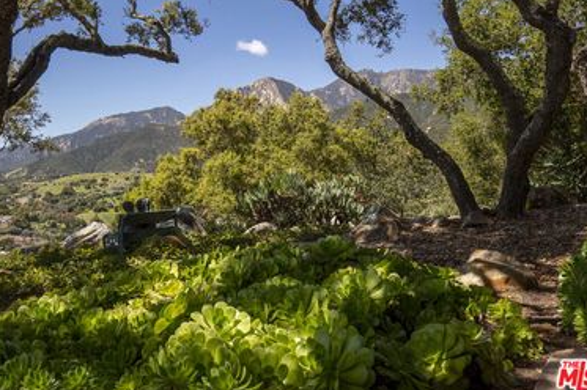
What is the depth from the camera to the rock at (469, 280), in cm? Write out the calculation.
Opposite edges: (457, 279), (483, 280)
Real span across the line of sight: about 26.5 cm
Apparent span = sqrt((483 - 457)^2 + (280 - 279)^2) = 26 px
Focal length: about 500 px
Distance = focal length * real span / apparent span = 500 * 26.5 / 26 = 509.6 cm
